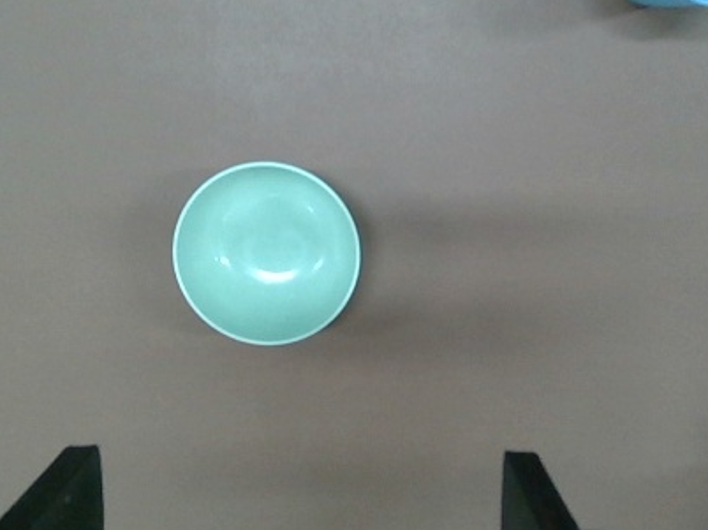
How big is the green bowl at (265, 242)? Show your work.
Actual size ≈ 14.0 cm
Edge pixels: (173, 253), (360, 253)
Size in pixels = 360 − 173 = 187 px
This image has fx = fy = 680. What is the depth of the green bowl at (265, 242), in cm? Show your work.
Depth = focal length × actual size / size in pixels = 680 × 14.0 / 187 = 50.9 cm
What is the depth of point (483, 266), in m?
0.545
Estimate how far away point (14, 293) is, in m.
0.554
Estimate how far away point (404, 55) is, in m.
0.519
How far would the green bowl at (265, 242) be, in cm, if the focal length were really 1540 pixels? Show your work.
Depth = focal length × actual size / size in pixels = 1540 × 14.0 / 187 = 115.3 cm
